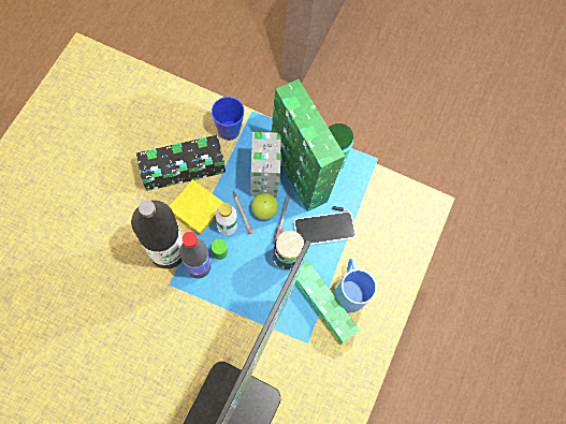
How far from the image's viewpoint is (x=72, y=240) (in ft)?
4.509

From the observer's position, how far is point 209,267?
1.351 m

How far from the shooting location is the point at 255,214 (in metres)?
1.388

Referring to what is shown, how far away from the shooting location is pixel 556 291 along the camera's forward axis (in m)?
2.193

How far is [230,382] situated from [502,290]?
1.296m

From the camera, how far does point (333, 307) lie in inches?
52.01

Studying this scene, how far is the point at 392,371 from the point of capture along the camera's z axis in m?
2.059

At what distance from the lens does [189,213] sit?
1.389 metres

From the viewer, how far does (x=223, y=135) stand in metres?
1.459

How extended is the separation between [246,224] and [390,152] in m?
1.105

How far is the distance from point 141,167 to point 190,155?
121 millimetres

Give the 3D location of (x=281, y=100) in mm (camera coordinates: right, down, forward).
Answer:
(-3, -235, 1221)

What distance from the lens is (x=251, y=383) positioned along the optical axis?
1.283 meters

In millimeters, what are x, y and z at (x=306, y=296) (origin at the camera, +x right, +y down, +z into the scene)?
(55, 198, 1356)

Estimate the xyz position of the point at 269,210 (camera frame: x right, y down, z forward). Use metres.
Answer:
(-0.033, -0.002, 1.372)
